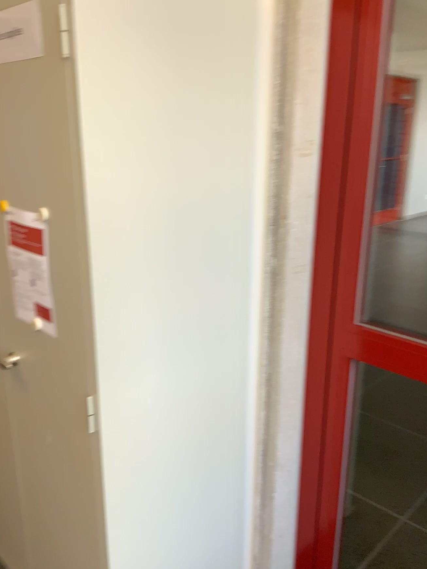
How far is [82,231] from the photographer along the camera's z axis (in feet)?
3.61

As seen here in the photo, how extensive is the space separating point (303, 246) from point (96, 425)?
0.69 metres

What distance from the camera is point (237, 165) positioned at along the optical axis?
133cm

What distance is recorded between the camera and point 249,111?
1.29 m

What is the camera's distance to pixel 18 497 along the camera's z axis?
175cm

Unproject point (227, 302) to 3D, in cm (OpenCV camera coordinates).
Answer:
(4, 5, 143)

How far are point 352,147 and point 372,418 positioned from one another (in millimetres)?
2078

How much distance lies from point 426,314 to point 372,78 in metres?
3.74

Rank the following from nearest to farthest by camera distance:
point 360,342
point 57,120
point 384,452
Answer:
point 57,120
point 360,342
point 384,452

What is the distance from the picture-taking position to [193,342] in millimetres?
1358

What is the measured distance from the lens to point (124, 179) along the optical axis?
43.1 inches

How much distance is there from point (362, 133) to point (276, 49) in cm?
29

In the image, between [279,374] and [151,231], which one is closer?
[151,231]

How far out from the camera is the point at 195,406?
1428 mm

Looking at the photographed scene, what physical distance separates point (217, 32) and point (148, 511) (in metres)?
1.20

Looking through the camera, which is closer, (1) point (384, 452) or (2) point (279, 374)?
(2) point (279, 374)

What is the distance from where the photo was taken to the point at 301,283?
1.42 meters

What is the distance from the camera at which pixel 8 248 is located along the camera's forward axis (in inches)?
51.1

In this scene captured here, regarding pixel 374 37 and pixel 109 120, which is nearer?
pixel 109 120

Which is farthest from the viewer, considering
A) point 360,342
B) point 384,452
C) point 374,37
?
point 384,452

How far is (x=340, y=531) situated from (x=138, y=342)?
1.45 m

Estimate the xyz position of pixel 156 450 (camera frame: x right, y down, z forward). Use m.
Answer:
(-0.15, 0.43, 1.36)

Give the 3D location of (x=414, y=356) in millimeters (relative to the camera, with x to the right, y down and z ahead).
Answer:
(491, 177, 1275)
